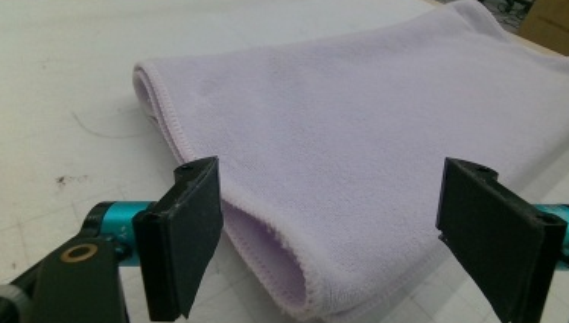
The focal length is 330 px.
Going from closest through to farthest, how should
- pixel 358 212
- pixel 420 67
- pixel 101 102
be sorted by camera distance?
pixel 358 212, pixel 101 102, pixel 420 67

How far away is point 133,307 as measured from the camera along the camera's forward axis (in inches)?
4.81

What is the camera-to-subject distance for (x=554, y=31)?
2.130 m

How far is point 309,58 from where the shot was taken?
0.782ft

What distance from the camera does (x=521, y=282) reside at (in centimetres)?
6.4

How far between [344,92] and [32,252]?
0.598 feet

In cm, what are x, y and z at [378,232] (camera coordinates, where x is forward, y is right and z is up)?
(12.9, 3.7, -2.8)

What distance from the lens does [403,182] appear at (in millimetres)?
163

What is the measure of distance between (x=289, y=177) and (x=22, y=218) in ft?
0.378

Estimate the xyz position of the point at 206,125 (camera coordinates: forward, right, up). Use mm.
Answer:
(175, -41, 19)

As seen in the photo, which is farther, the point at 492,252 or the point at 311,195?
the point at 311,195

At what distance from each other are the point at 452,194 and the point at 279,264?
55 millimetres

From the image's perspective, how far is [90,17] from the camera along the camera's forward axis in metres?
0.291

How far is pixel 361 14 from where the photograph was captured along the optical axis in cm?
39.5

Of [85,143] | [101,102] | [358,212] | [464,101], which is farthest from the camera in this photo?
[464,101]

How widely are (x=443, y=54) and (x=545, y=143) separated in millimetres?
117

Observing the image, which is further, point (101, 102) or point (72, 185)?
point (101, 102)

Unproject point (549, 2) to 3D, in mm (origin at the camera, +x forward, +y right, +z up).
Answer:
(2118, 1774, 1062)

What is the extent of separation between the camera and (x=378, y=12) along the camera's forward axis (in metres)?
0.410

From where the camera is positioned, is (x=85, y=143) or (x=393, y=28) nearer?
(x=85, y=143)

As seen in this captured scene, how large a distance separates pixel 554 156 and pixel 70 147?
31.5 centimetres

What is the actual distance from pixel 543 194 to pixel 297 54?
18.6cm

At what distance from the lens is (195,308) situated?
0.408ft
